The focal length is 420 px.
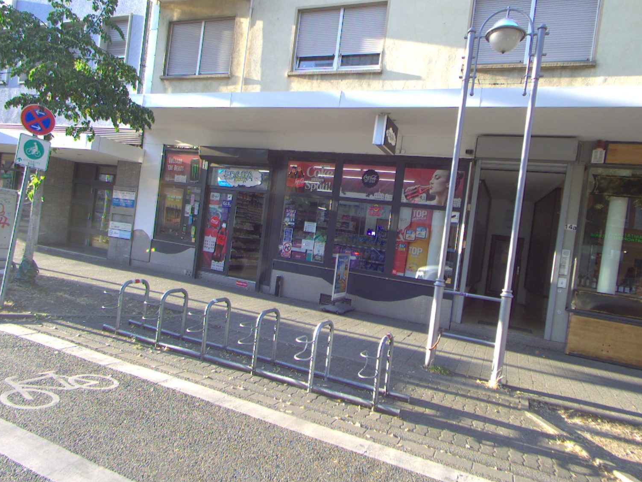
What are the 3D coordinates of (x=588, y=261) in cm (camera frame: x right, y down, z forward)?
(712, 51, 1100)

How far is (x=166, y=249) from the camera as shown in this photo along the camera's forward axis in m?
11.3

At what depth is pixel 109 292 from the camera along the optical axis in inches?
311

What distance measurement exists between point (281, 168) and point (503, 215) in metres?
7.32

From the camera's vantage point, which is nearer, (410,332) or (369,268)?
(410,332)

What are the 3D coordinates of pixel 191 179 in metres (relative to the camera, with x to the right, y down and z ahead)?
(-3.35, -1.53, 11.06)

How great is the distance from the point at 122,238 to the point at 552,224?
1115cm

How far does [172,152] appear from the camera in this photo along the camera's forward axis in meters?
11.3

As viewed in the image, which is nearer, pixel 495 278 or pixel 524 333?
pixel 524 333

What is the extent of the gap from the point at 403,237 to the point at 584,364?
12.6 ft

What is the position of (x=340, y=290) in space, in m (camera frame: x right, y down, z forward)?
(0.41, 1.00, 8.75)

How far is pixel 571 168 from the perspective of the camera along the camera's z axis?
740 centimetres

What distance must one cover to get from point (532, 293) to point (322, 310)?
6540 millimetres

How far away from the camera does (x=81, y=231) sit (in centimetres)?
1398

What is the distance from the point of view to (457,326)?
8106 millimetres

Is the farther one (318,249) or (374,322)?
(318,249)

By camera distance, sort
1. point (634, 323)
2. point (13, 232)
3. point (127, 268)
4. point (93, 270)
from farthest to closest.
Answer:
point (127, 268) → point (93, 270) → point (13, 232) → point (634, 323)

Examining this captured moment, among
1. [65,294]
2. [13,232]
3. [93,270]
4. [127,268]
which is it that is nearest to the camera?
[65,294]

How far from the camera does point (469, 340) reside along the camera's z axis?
7.50 metres

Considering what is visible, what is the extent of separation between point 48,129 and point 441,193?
6.68 m

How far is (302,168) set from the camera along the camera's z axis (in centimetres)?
969

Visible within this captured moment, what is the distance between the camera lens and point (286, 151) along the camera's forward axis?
32.5 feet

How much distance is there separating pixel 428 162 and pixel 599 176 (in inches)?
117
